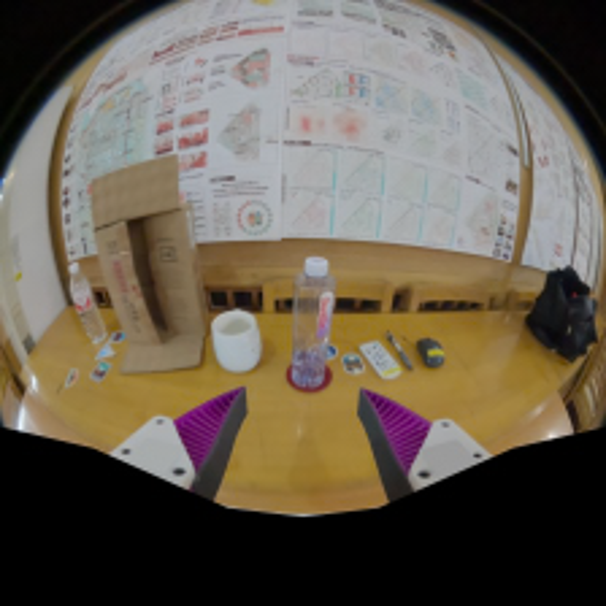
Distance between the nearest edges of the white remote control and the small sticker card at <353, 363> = 0.5 inches
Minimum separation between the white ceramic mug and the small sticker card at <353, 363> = 6.5 inches
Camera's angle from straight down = 59°
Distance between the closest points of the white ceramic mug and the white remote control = 8.4 inches
